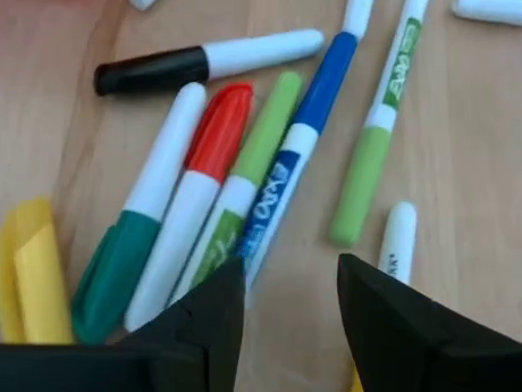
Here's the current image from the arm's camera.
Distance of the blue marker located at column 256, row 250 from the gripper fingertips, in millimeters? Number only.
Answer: 17
